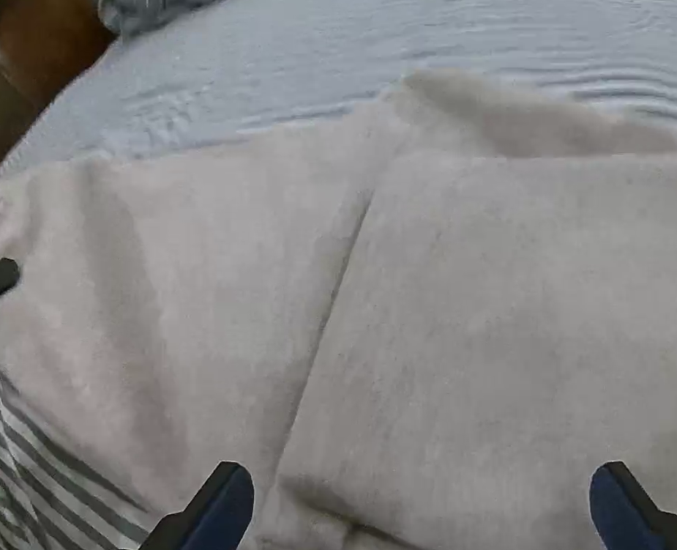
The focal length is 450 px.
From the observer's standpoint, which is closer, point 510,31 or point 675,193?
point 675,193

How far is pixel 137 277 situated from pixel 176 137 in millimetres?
181

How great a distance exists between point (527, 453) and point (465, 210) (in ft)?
0.36

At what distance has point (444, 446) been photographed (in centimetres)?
13.8

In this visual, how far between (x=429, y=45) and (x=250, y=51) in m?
0.23

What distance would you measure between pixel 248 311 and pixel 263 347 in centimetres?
2.3

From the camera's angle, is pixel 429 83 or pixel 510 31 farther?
pixel 510 31

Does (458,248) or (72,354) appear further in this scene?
(72,354)

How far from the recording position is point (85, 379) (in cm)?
21.6

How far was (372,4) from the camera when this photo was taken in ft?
1.43

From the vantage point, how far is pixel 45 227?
29.3 cm

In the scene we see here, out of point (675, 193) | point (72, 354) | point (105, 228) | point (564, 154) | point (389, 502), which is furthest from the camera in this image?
point (105, 228)

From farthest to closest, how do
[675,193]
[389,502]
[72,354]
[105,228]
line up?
[105,228], [72,354], [675,193], [389,502]

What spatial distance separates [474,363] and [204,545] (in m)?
0.11

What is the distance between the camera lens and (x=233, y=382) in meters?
0.19

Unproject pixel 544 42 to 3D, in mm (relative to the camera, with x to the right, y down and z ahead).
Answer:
(144, -183, 280)

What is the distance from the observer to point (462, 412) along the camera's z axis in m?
0.14

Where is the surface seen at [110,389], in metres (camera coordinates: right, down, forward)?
(-0.122, 0.054, 0.208)

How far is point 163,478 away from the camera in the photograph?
0.17 m

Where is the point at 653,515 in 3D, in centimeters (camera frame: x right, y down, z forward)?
(6.2, 4.7, 6.3)

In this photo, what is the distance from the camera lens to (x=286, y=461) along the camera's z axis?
0.15m

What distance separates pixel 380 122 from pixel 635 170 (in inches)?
5.61

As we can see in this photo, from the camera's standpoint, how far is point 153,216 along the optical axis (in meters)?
0.28
